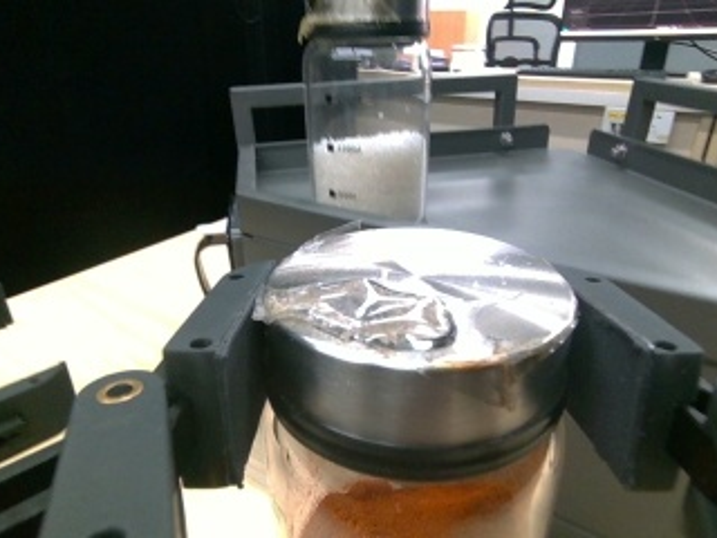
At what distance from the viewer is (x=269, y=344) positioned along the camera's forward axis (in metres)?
0.086

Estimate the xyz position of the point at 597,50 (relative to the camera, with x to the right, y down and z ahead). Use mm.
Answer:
(930, -851, 1874)

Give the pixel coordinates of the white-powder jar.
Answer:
(366,124)

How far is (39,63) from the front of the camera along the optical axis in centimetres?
115.7

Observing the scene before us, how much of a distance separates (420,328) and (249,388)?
0.103ft

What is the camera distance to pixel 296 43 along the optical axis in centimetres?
157.8

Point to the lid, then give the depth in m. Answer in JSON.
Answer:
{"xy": [420, 297], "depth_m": 0.087}

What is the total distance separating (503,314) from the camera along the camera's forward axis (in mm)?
83

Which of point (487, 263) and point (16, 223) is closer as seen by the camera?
point (487, 263)

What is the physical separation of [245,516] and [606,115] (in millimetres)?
1475

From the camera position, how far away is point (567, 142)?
4.789 ft

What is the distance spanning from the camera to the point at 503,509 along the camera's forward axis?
0.267 ft

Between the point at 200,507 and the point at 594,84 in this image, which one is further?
the point at 594,84

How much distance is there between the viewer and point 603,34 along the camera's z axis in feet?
5.273

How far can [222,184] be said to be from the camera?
170.9 centimetres

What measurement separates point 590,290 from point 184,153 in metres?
1.613

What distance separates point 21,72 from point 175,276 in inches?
39.40

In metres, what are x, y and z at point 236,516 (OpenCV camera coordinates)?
(-0.060, 0.122, 0.238)

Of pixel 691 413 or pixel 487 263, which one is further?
pixel 487 263
